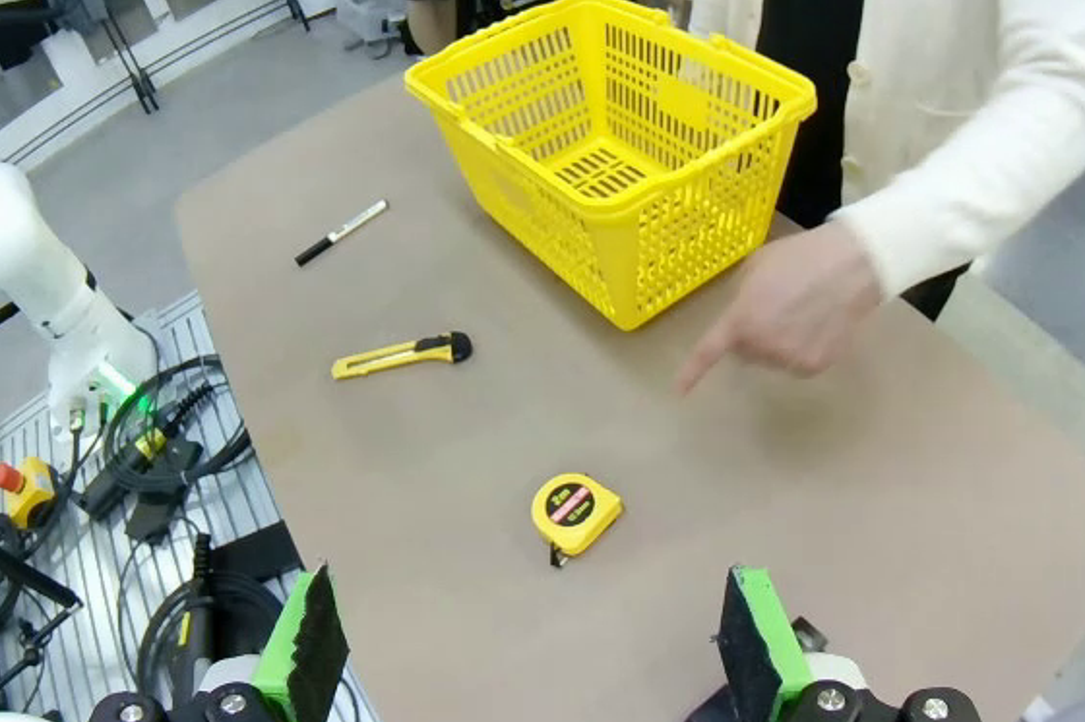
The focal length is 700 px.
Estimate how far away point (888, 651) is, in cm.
43.0
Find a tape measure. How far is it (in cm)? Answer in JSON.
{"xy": [576, 508], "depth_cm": 53.3}
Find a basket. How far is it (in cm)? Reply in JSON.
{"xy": [624, 144], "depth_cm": 82.1}
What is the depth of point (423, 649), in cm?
50.6
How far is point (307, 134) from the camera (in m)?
1.036
